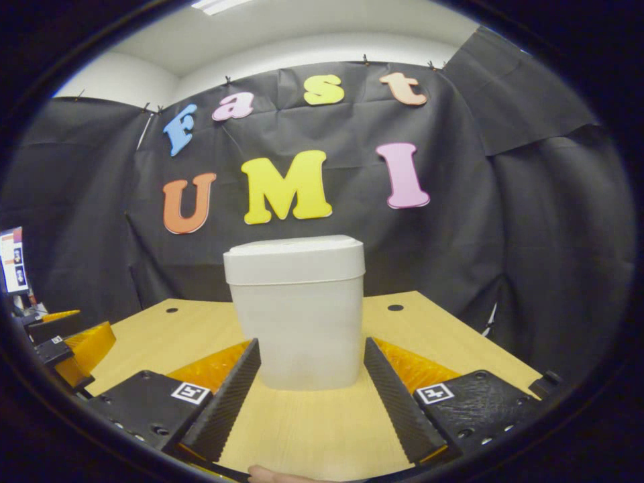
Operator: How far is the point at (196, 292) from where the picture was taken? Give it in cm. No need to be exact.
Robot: 84cm.
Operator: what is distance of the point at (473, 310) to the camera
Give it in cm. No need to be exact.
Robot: 74cm.
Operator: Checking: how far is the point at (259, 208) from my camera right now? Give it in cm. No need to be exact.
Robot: 82cm.
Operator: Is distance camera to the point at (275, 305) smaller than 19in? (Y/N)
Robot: Y.
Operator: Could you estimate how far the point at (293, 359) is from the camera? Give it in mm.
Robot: 287mm.
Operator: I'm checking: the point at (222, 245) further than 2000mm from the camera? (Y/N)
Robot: N.
